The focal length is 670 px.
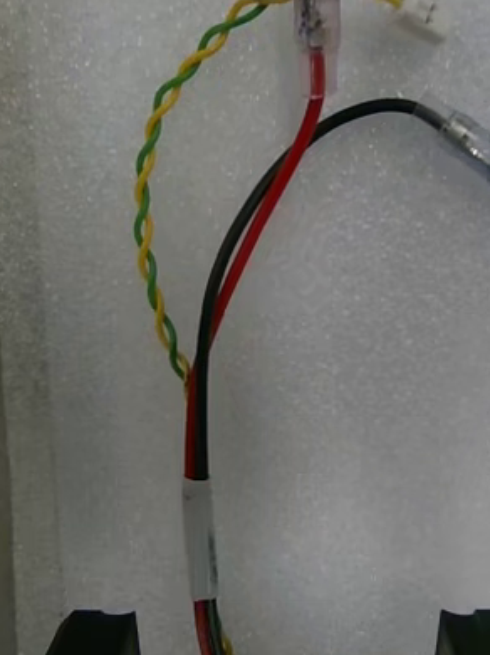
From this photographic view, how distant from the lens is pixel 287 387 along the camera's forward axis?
4.33 inches

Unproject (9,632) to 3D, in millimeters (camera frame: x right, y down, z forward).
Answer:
(-43, 56, 125)

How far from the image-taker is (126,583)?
124mm

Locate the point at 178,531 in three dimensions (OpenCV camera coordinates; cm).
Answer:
(-1.2, 3.6, 12.0)

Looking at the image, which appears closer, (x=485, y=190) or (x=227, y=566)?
(x=485, y=190)

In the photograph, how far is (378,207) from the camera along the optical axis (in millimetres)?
100

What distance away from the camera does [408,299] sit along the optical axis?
0.10 meters

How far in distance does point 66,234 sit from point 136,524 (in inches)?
2.07

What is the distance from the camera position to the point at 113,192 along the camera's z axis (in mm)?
104

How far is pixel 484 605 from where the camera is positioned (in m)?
0.12

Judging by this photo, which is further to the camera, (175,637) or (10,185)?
(175,637)

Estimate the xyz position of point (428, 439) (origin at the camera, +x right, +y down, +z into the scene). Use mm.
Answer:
(31, 19, 110)

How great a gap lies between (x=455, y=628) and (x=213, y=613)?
0.151ft

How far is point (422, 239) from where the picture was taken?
10.1 cm

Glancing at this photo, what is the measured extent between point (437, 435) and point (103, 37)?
0.267ft

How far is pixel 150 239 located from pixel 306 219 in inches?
0.97

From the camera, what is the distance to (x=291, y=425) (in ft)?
0.37

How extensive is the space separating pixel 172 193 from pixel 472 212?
4.6cm

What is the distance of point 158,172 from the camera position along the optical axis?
10.2 centimetres
